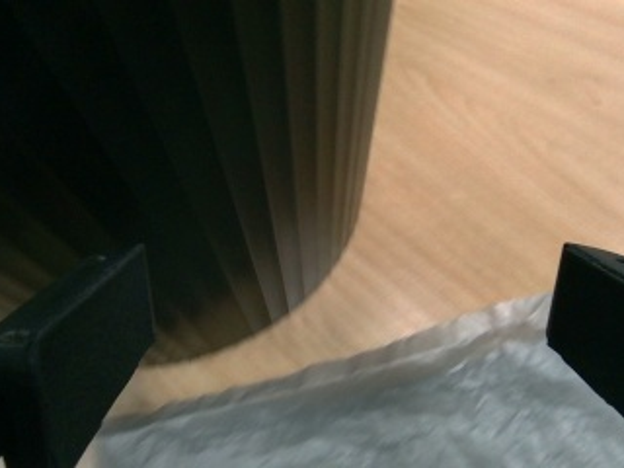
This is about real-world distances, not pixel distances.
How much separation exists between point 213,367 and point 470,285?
115 mm

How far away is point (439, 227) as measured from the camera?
8.01 inches

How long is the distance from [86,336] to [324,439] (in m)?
0.114

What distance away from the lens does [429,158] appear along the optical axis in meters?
0.227

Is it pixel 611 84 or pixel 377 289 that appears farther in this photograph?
pixel 611 84

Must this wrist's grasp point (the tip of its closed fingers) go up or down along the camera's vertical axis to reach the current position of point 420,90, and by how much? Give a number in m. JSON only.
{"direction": "up", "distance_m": 0.094}

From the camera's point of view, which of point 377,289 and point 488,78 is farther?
point 488,78

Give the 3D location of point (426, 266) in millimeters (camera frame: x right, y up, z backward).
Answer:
(52, -15, -192)

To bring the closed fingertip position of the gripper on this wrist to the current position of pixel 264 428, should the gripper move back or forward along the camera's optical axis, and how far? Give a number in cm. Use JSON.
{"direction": "forward", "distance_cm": 4.3}

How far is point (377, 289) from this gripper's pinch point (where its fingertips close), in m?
0.080

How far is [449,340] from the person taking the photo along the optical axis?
17.3 centimetres

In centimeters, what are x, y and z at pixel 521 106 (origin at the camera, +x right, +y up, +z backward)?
(12.2, 7.4, -24.5)

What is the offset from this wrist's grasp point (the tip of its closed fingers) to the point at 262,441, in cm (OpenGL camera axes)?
(-2.7, -6.9, -4.1)

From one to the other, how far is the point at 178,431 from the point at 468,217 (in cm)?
15.7

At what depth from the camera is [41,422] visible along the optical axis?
0.057m

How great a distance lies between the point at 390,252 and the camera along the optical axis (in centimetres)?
19.7

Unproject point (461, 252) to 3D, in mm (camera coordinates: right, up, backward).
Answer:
(69, -9, -195)

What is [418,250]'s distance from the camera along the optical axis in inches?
7.76

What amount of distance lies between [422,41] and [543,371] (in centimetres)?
22.0

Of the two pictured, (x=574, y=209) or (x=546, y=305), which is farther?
(x=574, y=209)

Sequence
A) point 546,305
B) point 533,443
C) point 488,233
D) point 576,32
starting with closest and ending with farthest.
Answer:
point 533,443
point 546,305
point 488,233
point 576,32

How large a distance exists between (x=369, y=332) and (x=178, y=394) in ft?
0.264

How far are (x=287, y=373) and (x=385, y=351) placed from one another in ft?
0.132

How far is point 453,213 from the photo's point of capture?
8.15 inches

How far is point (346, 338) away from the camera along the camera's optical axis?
0.176 m

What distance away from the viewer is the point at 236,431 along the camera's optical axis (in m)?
0.155

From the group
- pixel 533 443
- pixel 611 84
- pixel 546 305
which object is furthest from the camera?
pixel 611 84
